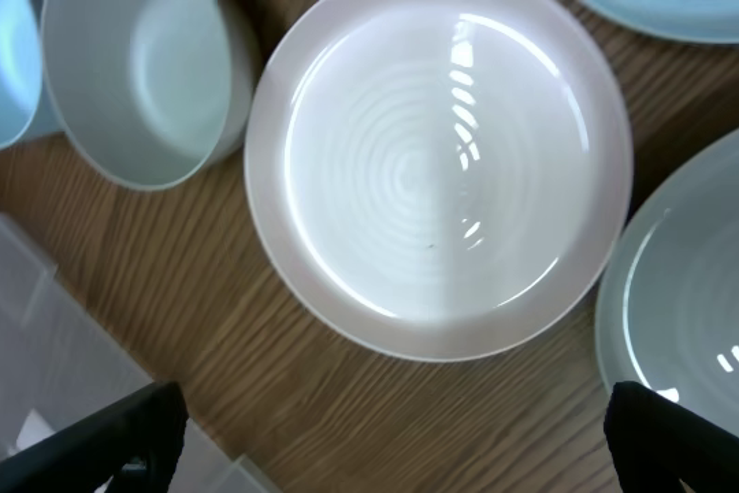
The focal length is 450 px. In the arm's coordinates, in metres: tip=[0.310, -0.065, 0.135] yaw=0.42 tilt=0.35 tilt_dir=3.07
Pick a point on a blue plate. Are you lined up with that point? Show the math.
Blue plate: pixel (698, 21)
Going straight down, the gripper lands at: (476, 242)
Error right in the image ≈ 0.082 m
Error up in the image ≈ 0.098 m
Image right, in the arm's axes = (cos(yaw), sin(yaw)) = (cos(0.42), sin(0.42)) = (0.913, 0.408)
Image up, in the arm's axes = (-sin(yaw), cos(yaw)) = (-0.408, 0.913)
Move = error right × image right + error up × image up = 0.082 × (0.913, 0.408) + 0.098 × (-0.408, 0.913) = (0.035, 0.123) m
Target = tip + move = (0.310, -0.065) + (0.035, 0.123) = (0.345, 0.058) m
Length of the move = √(0.035² + 0.123²) = 0.128 m
Lined up (within 0.02 m)? 0.128 ≥ 0.02, so no
